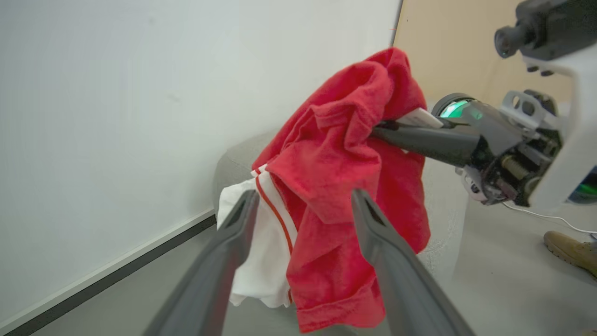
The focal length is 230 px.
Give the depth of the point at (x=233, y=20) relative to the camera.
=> 60.5 cm
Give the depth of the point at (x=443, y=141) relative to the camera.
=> 16.3 cm
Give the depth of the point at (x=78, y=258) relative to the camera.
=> 50.5 cm
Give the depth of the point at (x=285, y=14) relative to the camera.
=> 73.1 cm
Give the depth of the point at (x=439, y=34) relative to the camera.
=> 130.8 cm
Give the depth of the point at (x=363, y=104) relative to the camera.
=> 13.6 cm
